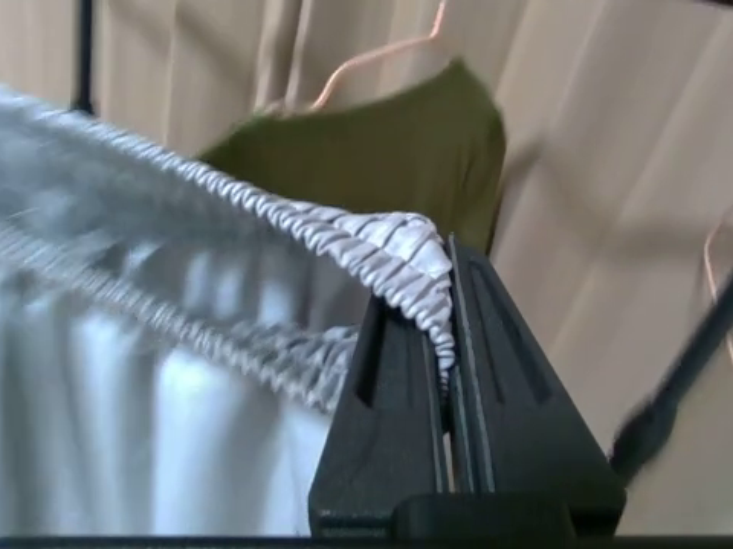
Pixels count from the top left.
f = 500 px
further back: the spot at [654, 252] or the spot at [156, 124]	the spot at [156, 124]
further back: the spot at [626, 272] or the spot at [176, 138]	the spot at [176, 138]
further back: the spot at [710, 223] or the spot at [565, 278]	the spot at [565, 278]
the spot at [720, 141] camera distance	44 centimeters
